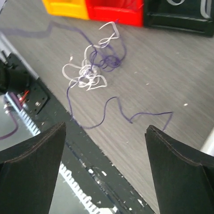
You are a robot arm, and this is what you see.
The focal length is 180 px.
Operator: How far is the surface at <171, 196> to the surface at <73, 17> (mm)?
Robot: 437 millimetres or so.
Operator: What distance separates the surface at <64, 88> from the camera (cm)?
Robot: Somewhere near 43.1 centimetres.
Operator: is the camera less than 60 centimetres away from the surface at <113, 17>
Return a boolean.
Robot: true
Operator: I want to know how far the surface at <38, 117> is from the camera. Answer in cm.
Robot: Close to 46.3 centimetres.
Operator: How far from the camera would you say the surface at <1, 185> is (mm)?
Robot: I'd estimate 61 millimetres.
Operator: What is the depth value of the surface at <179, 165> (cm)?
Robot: About 8.0 centimetres from the camera.
